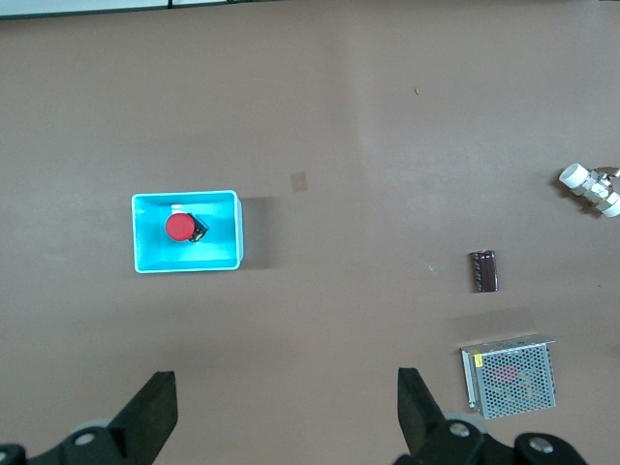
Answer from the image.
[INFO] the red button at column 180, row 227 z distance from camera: 0.497 meters
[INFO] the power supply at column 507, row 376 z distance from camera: 0.553 meters
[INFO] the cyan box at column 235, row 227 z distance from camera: 0.518 meters
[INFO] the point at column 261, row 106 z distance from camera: 0.575 meters
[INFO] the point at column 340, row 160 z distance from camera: 0.578 meters
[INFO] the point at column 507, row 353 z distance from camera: 0.550 meters
